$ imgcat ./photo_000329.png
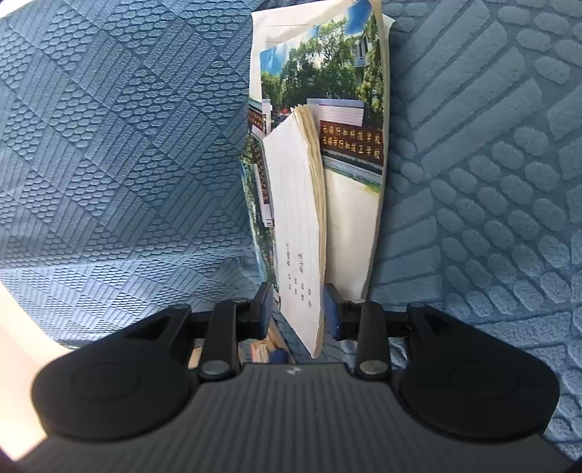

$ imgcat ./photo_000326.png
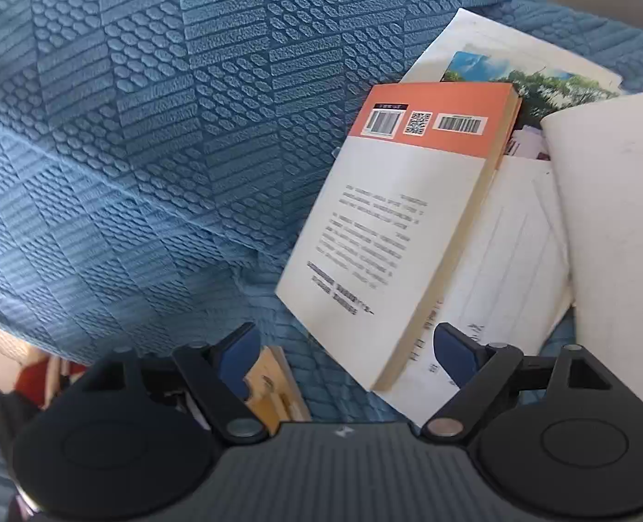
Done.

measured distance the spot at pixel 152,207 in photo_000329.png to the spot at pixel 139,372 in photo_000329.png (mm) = 289
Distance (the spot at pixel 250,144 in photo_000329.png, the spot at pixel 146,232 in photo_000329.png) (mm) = 172
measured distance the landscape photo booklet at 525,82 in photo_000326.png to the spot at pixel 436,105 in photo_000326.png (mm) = 68
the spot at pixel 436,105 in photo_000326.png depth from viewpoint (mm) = 215
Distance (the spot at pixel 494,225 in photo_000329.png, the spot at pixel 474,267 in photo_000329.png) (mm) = 19
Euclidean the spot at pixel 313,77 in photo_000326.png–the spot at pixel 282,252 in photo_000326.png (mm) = 168
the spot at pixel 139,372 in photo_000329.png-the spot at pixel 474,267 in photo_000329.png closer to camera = spot at pixel 139,372 in photo_000329.png
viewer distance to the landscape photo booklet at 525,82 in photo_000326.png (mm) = 177
